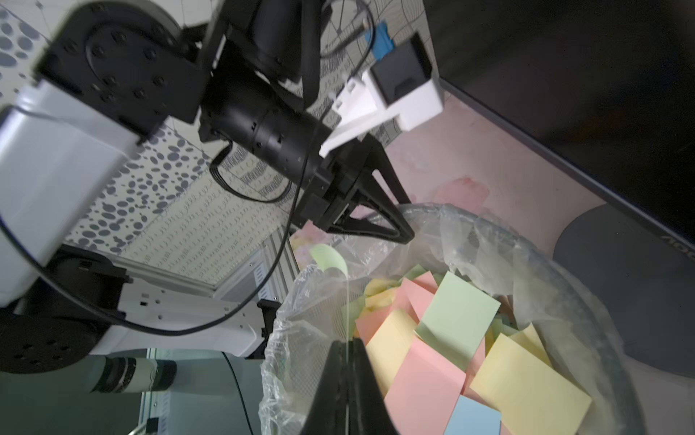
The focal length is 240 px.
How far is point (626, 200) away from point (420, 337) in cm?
20.6

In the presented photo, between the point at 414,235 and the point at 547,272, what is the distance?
0.094 metres

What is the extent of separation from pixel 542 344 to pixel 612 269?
0.241 metres

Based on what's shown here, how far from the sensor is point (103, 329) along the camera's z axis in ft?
0.785

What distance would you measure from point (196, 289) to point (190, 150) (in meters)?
0.412

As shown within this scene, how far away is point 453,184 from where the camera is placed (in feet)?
1.670

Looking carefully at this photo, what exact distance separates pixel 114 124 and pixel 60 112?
2.7 centimetres

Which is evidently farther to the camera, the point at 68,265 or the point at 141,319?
the point at 141,319

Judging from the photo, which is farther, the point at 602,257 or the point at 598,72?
the point at 602,257

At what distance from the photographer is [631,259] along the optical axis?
32.6cm

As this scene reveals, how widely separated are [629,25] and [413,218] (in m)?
0.165

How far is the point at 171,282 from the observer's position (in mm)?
656

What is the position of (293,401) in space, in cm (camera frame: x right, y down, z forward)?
(-4.6, 14.5, 20.8)

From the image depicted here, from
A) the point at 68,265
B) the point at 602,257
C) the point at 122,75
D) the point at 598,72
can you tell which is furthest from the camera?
the point at 602,257

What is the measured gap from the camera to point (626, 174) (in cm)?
19.6

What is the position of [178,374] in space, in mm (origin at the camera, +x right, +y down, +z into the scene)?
(-459, 398, 661)

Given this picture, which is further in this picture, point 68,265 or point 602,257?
point 602,257

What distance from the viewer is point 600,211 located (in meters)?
0.362

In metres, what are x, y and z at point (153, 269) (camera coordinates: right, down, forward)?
(-0.502, 0.124, 0.623)

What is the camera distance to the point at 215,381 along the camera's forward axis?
592mm

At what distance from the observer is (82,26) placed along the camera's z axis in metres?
0.130

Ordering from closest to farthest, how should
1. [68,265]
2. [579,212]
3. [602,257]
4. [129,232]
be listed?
[68,265] → [602,257] → [579,212] → [129,232]

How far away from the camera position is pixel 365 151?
0.647 ft
